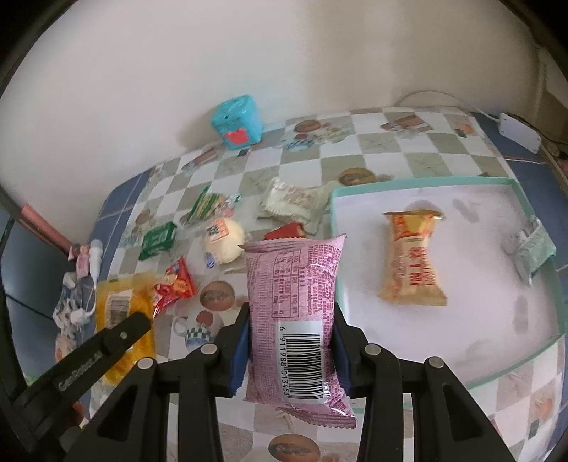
closer one (the point at x=173, y=243, the point at x=271, y=247): the point at x=271, y=247
closer one (the point at x=164, y=347, the point at x=157, y=91): the point at x=164, y=347
closer one (the point at x=223, y=410, the point at x=288, y=132): the point at x=223, y=410
the point at x=124, y=156 depth (from camera): 0.477 meters
